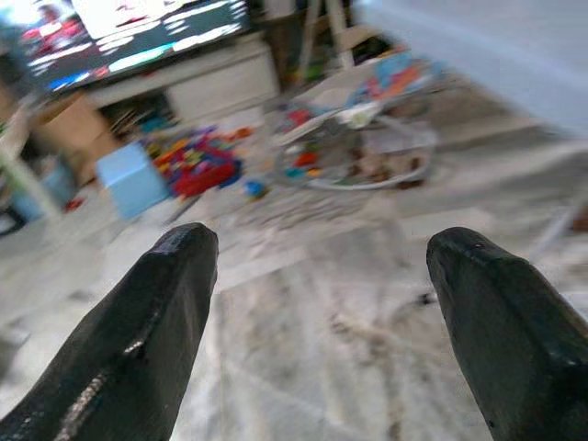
In the comparison between the point at x=99, y=308 and the point at x=203, y=408, the closer to the camera is the point at x=99, y=308.
Between the point at x=152, y=262 and the point at x=203, y=401, the one lying at greater depth is the point at x=203, y=401.
The 3D distance between the point at x=367, y=353 and the point at x=152, y=262 comes to 92 cm.
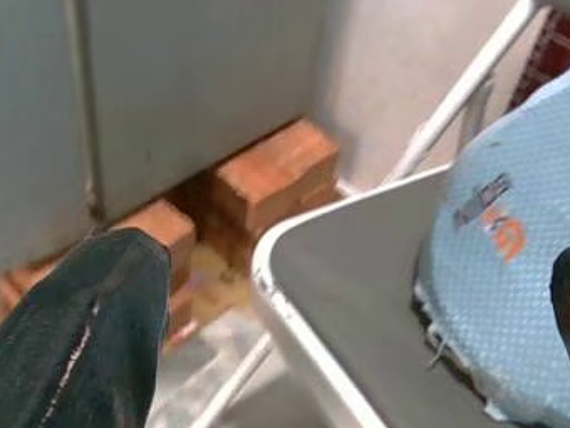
In the comparison between the point at x=555, y=83 and the point at x=426, y=5, the closer to the camera is the point at x=555, y=83.
Between the point at x=466, y=292 and the point at x=275, y=76, the one lying at greater depth is the point at x=275, y=76.
The 3D distance between the point at x=555, y=83 and the point at x=257, y=403 comes to 62 cm.
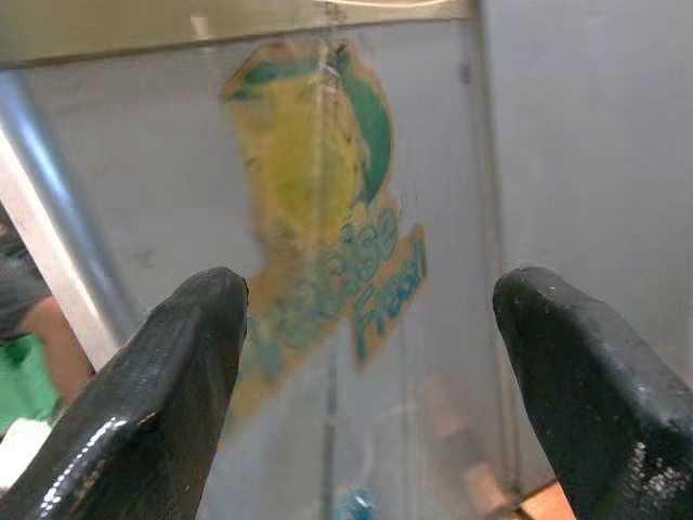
In the comparison between the point at x=230, y=351 and the point at x=495, y=131, the closer to the camera is the point at x=230, y=351.
Between the point at x=645, y=348 and the point at x=487, y=480, the one lying at greater depth is the point at x=487, y=480.
The 3D distance between the point at x=526, y=384 and the point at x=416, y=237 comes to 43 cm.
